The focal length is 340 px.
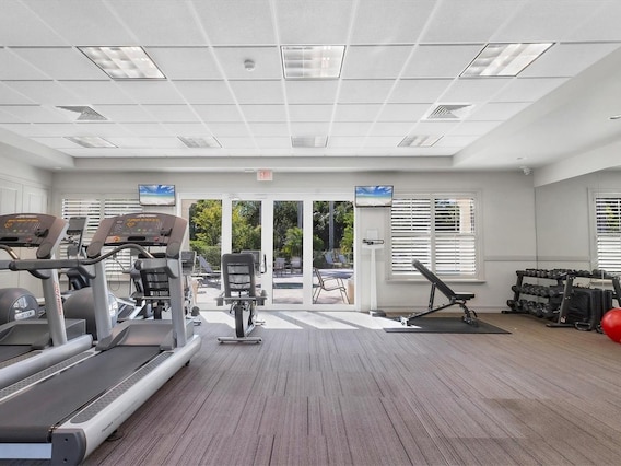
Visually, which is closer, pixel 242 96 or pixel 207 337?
pixel 242 96

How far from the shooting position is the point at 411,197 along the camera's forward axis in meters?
7.28

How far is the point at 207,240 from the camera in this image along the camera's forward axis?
7125mm

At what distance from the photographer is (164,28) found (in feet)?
9.23

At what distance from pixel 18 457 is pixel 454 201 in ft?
24.3

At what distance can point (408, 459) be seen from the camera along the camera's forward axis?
210cm

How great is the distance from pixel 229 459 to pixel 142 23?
10.7 ft

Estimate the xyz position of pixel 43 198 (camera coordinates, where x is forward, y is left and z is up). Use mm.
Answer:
(6790, 5442, 701)

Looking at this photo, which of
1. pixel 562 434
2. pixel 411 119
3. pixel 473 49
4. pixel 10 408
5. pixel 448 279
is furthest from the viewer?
pixel 448 279

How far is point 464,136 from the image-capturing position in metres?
5.57

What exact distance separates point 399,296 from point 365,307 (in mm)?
723

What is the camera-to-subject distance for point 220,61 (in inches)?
130

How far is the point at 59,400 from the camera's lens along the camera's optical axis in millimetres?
2186

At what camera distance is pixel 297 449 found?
7.17 ft

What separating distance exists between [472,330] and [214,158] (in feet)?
18.0

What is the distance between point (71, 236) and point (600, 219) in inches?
343

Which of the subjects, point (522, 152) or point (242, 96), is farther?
point (522, 152)

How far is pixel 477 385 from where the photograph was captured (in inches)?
128

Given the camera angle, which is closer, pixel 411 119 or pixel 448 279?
pixel 411 119

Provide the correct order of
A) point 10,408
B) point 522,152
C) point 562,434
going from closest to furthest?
point 10,408 → point 562,434 → point 522,152

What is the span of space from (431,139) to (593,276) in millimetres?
3403

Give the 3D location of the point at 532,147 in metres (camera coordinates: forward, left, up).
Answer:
(5.63, -3.55, 1.37)

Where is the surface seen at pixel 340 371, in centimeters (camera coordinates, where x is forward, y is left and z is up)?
(360, -31, -144)
